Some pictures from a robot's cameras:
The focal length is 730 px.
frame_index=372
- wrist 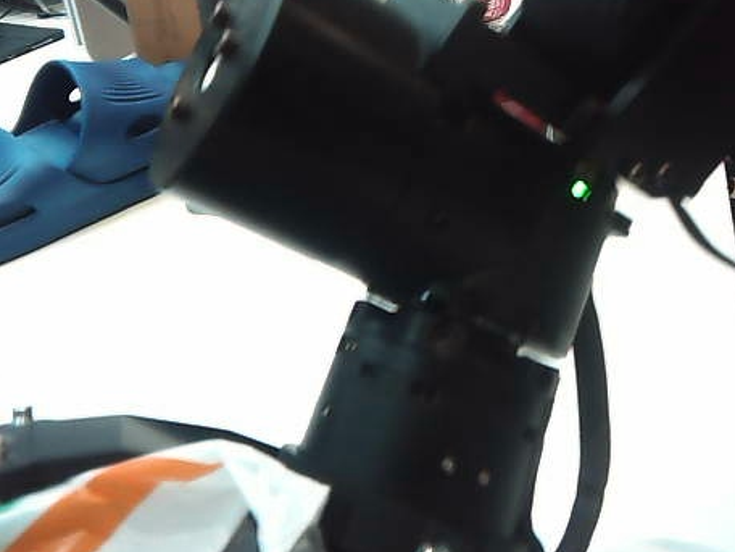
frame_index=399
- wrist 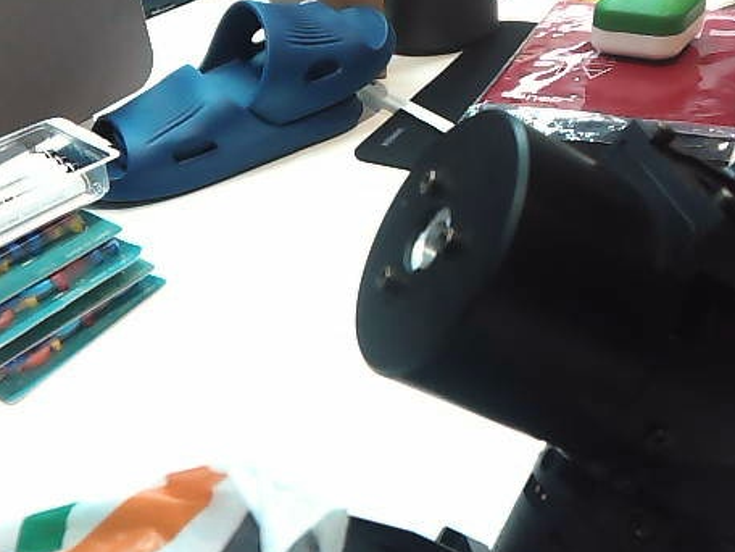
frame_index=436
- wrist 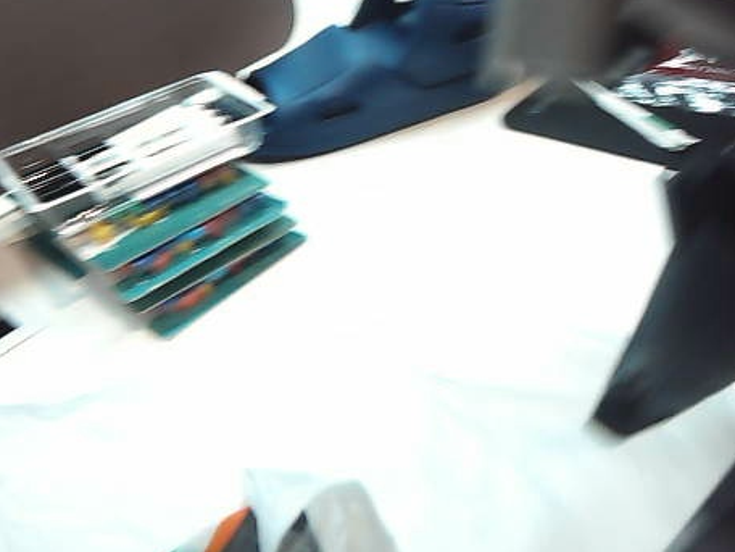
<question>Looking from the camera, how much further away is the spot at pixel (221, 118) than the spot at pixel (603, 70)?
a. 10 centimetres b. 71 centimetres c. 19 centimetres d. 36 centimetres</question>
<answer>d.</answer>
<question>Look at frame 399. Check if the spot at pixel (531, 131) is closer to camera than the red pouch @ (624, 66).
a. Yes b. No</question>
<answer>a.</answer>
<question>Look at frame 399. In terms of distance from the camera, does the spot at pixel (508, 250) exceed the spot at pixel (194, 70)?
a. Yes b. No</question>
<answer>b.</answer>
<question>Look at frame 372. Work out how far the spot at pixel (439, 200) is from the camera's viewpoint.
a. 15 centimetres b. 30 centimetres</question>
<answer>a.</answer>
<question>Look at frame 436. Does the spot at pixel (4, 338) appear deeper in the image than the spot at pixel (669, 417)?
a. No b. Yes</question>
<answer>b.</answer>
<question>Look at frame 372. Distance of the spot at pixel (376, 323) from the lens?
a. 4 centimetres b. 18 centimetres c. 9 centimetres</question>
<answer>b.</answer>
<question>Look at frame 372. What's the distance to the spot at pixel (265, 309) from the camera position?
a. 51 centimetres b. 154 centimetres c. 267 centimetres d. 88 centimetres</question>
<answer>a.</answer>
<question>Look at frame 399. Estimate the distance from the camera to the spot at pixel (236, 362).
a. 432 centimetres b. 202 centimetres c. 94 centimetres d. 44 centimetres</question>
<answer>d.</answer>
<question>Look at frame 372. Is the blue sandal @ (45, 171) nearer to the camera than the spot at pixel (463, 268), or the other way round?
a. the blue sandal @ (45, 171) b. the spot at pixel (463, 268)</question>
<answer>b.</answer>
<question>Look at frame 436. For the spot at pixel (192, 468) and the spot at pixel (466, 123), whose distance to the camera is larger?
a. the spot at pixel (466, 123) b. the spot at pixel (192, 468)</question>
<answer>a.</answer>
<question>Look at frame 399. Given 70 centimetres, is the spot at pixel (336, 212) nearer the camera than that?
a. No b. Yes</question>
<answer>b.</answer>
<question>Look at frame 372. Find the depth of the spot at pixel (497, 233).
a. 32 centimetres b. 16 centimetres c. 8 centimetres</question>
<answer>b.</answer>
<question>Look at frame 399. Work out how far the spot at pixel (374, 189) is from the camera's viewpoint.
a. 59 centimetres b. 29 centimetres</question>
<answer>a.</answer>
